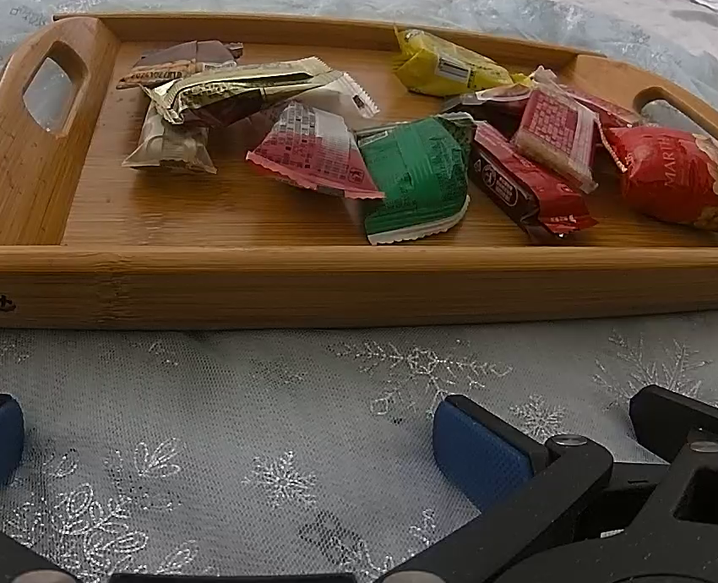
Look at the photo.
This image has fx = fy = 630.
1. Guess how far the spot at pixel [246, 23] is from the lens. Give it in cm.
The depth is 35.0 cm.
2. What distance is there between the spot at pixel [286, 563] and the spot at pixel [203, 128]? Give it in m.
Approximately 0.165 m.
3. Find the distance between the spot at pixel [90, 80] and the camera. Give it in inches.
10.5 in, roughly.
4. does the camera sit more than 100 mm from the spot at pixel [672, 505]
Nope.
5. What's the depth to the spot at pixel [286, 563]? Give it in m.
0.121 m from the camera.
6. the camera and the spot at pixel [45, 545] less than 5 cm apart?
Nope.
